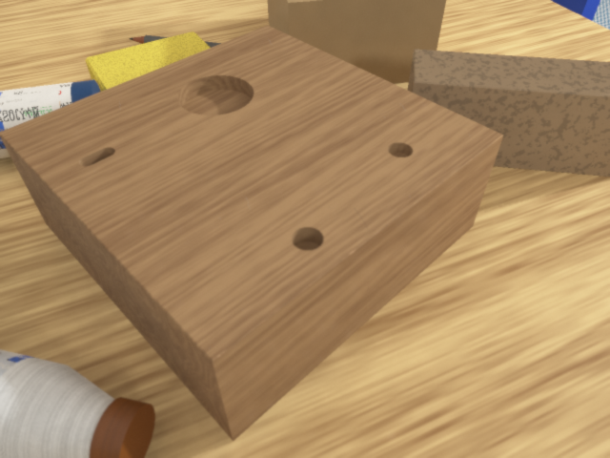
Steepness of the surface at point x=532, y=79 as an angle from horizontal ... 0°
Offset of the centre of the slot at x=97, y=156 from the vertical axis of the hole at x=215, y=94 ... 8 centimetres
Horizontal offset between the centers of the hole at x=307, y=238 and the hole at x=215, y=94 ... 14 centimetres
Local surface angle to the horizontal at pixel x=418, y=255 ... 90°
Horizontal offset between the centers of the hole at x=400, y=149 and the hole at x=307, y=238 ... 8 centimetres
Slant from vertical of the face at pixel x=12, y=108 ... 56°
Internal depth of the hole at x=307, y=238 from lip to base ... 1 centimetre
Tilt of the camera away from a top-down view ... 44°
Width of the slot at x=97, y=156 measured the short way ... 1 centimetre
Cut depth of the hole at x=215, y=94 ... 1 centimetre
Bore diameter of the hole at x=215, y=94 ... 5 centimetres
